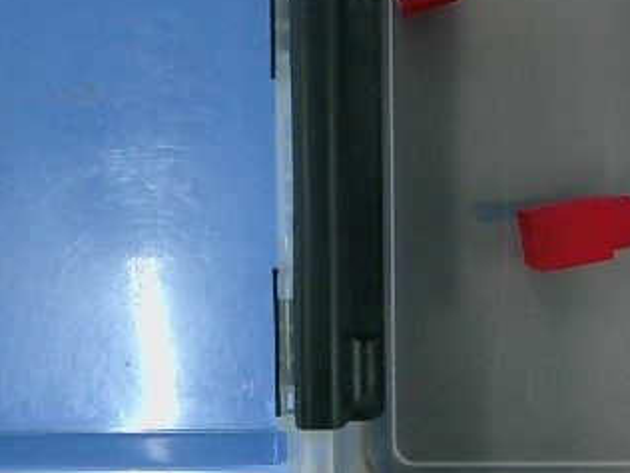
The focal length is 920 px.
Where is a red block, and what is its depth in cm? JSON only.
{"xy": [583, 230], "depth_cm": 45.7}
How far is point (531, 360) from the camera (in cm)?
49.5
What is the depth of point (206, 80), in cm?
49.6
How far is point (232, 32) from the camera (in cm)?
49.5
